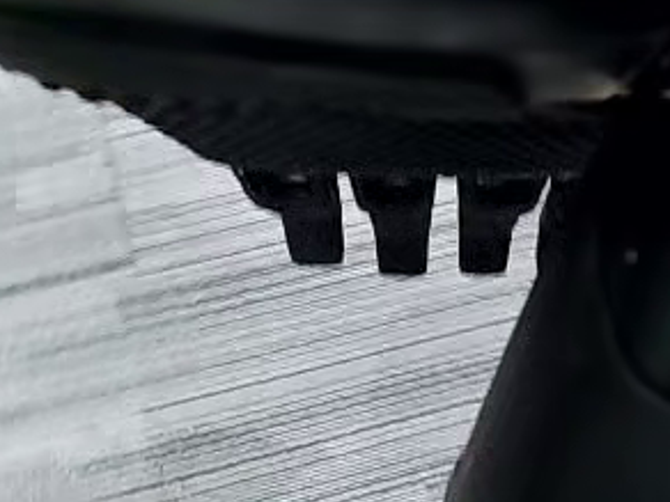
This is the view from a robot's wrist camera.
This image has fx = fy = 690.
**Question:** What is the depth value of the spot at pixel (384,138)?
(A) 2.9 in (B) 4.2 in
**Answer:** (A) 2.9 in

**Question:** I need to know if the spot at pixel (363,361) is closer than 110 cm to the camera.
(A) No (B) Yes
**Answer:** (B) Yes

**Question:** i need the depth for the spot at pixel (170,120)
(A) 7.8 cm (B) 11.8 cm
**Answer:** (A) 7.8 cm

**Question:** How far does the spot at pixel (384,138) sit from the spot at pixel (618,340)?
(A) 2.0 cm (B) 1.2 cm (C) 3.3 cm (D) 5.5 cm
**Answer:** (C) 3.3 cm

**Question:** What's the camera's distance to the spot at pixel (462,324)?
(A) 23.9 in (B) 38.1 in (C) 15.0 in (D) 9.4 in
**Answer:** (A) 23.9 in

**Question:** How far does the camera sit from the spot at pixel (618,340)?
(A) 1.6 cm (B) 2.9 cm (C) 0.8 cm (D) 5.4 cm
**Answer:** (D) 5.4 cm

